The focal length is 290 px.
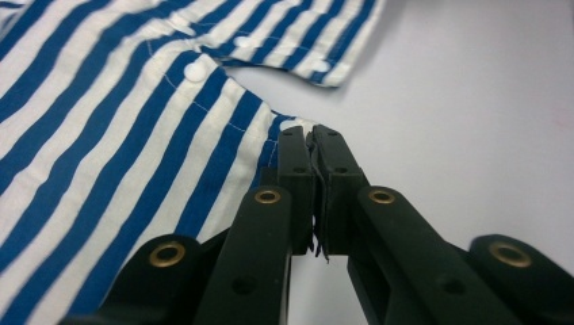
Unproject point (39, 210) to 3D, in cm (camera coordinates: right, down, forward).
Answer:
(-10.5, 2.0, 12.3)

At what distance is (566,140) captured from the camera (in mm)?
175

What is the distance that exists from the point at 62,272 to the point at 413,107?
0.630 feet

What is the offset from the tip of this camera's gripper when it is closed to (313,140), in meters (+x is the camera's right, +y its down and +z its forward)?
(0.001, -0.011, 0.006)

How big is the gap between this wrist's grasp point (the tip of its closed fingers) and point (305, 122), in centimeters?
5.1

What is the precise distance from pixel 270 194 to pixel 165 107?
3.85 inches

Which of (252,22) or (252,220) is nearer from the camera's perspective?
(252,220)

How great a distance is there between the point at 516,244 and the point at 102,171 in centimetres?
15.0

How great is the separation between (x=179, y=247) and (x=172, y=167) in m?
0.08

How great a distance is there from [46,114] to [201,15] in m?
0.10

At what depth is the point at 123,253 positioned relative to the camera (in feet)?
0.39

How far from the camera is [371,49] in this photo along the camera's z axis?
187mm

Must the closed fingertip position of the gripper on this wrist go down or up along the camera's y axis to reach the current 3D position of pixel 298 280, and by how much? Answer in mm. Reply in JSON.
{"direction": "down", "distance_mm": 50}

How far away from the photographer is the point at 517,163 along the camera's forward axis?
16.5 cm

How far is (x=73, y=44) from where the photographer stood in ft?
0.52

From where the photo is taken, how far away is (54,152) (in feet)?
0.45

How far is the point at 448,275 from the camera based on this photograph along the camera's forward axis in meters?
0.05

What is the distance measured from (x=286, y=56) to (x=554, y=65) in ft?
0.60

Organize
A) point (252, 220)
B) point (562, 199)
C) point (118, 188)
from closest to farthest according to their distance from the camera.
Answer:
point (252, 220)
point (118, 188)
point (562, 199)

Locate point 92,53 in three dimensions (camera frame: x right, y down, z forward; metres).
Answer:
(-0.105, -0.059, 0.157)

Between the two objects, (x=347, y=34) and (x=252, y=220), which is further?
(x=347, y=34)

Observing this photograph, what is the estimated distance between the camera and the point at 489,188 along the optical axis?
156 millimetres

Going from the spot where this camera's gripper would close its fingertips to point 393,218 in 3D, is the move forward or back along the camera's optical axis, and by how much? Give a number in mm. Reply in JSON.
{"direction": "back", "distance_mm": 43}

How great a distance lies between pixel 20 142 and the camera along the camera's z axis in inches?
5.36

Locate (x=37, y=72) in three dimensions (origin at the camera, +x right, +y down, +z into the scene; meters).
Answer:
(-0.129, -0.047, 0.151)

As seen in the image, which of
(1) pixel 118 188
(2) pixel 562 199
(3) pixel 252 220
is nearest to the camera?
(3) pixel 252 220

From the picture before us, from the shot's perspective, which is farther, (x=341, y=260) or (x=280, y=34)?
(x=280, y=34)
